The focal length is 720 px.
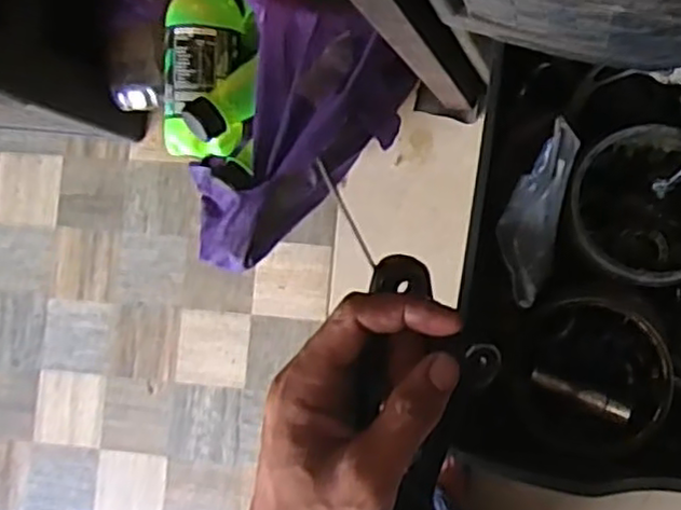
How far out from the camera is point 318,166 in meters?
0.511

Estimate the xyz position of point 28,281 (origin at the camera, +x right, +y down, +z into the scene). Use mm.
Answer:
(-273, 21, 740)

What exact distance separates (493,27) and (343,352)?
19.7cm

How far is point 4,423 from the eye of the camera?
2.461ft

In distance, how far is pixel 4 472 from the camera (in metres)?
0.750

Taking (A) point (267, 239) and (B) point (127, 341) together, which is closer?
(A) point (267, 239)

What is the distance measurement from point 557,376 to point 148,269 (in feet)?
1.294

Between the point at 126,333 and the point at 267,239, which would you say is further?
the point at 126,333

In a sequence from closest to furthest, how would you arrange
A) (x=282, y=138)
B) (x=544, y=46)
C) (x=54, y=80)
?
(x=544, y=46)
(x=282, y=138)
(x=54, y=80)

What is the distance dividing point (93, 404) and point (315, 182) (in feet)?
1.100

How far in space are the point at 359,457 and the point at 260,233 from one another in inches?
9.62

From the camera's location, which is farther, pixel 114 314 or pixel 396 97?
pixel 114 314

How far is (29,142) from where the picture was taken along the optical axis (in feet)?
2.461

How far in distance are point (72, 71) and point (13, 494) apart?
0.392 metres

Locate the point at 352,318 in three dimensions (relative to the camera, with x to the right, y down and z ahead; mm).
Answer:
(7, 28, 331)

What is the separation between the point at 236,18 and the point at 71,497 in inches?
17.67

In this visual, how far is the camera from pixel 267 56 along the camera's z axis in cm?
51.5

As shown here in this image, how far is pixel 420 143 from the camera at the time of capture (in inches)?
24.44

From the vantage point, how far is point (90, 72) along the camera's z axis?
61.4cm

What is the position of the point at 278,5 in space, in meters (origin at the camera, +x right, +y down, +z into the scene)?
(-0.040, -0.174, 0.513)

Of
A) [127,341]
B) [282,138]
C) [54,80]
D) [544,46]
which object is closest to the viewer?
[544,46]

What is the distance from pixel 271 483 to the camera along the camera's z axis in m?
0.327

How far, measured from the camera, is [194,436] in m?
0.692
